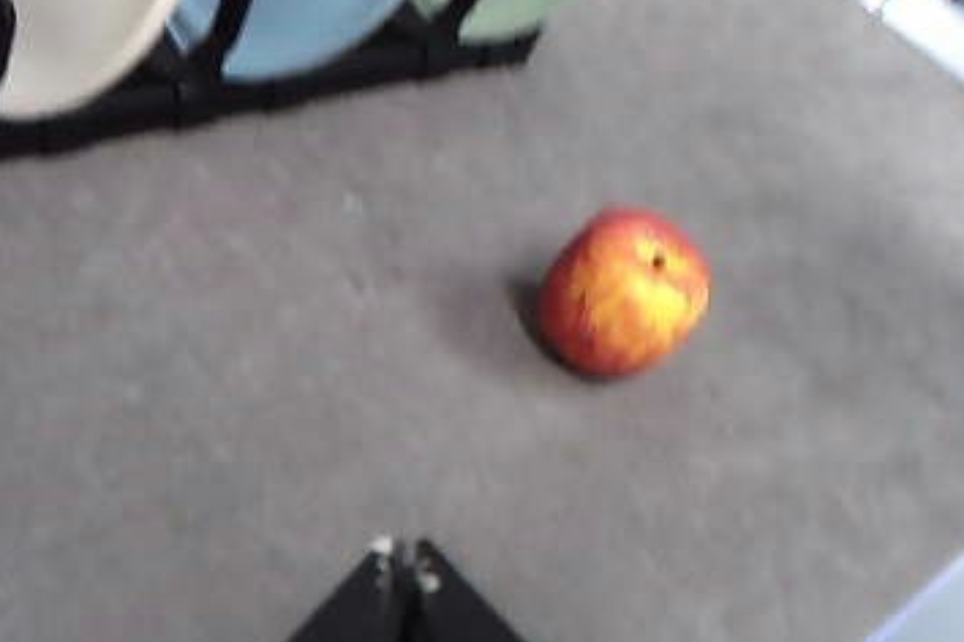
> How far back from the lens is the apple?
It's roughly 52.8 centimeters from the lens.
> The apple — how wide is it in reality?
Maybe 7.7 centimeters.
